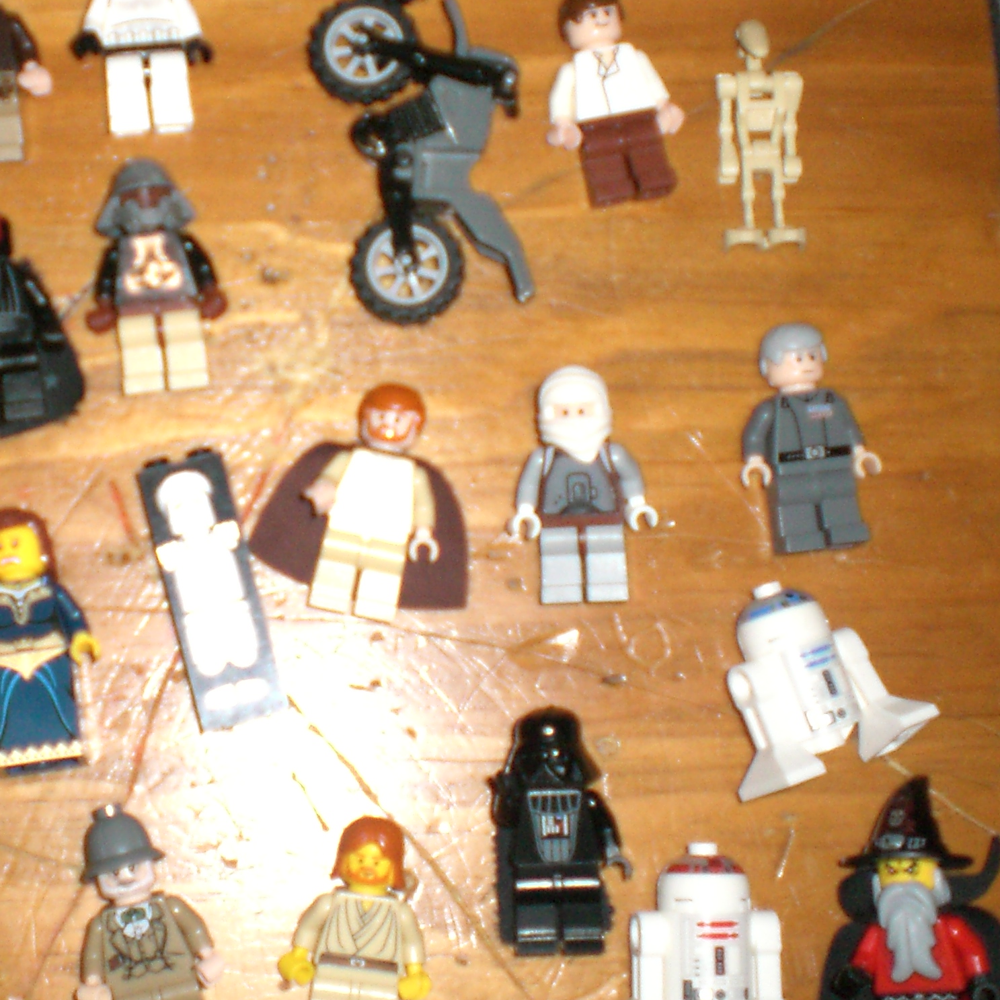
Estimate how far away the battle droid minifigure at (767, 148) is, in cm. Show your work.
Edges: (757, 21), (763, 247)
Real size: about 4.3 cm
Size in pixels = sqrt((763 - 757)^2 + (247 - 21)^2) = 226 px
Focal length: about 2080 px
Depth = focal length * real size / size in pixels = 2080 * 4.3 / 226 = 39.6 cm
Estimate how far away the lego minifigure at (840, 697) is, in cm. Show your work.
Edges: (775, 581), (775, 792)
Real size: about 3.8 cm
Size in pixels = 792 - 581 = 211 px
Depth = focal length * real size / size in pixels = 2080 * 3.8 / 211 = 37.5 cm
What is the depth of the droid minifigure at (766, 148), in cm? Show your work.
Edges: (757, 21), (762, 248)
Real size: about 4.3 cm
Size in pixels = sqrt((762 - 757)^2 + (248 - 21)^2) = 227 px
Depth = focal length * real size / size in pixels = 2080 * 4.3 / 227 = 39.4 cm
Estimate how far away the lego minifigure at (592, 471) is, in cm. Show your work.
Edges: (540, 387), (627, 600)
Real size: about 4.1 cm
Size in pixels = sqrt((627 - 540)^2 + (600 - 387)^2) = 230 px
Depth = focal length * real size / size in pixels = 2080 * 4.1 / 230 = 37.1 cm
